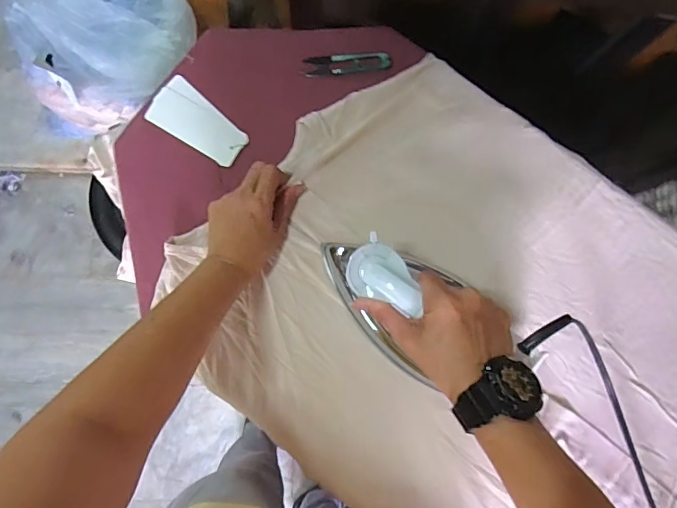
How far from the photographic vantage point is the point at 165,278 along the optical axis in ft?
1.760

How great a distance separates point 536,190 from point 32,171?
141.5 centimetres

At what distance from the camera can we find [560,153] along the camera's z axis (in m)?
0.546

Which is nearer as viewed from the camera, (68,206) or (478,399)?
(478,399)

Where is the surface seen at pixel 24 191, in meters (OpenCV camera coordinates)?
(-0.910, -0.181, 1.376)

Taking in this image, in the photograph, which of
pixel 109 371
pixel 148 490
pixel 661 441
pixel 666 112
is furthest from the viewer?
pixel 148 490

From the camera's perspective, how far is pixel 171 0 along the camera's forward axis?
1113 millimetres

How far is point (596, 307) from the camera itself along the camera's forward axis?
1.738ft

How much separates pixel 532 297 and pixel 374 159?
0.237 metres

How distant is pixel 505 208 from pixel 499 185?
0.027 metres

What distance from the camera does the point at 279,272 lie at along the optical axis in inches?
21.28

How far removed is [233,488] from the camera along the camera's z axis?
1.892 ft

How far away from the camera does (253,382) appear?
0.530 m

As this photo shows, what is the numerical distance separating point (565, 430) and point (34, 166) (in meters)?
1.417

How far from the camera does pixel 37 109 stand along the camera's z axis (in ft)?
4.553

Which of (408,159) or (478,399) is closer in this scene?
(478,399)

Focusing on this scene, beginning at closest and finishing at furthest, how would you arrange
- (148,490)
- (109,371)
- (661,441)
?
(109,371) < (661,441) < (148,490)

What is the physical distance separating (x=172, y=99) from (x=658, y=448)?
0.674 m

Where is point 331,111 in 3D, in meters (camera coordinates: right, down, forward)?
(-0.008, -0.167, 0.556)

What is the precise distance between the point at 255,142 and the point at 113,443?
14.20 inches

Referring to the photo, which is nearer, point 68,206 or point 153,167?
point 153,167

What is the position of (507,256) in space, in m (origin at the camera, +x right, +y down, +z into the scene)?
(0.191, 0.003, 0.537)

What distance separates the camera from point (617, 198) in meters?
0.541
